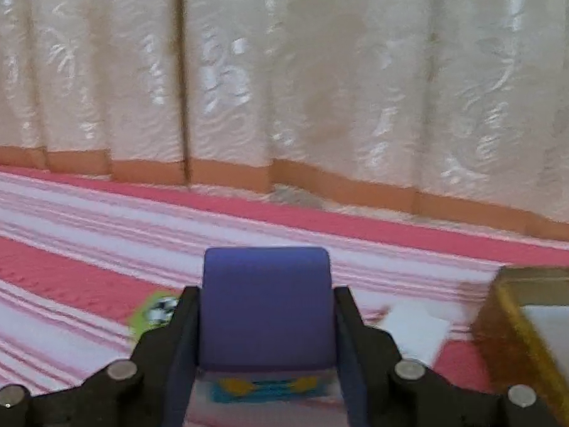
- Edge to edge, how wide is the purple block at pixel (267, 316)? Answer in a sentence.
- The purple block at pixel (267, 316) is roughly 3.8 centimetres across.
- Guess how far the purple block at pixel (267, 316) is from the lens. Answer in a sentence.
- The depth of the purple block at pixel (267, 316) is 10.5 centimetres.
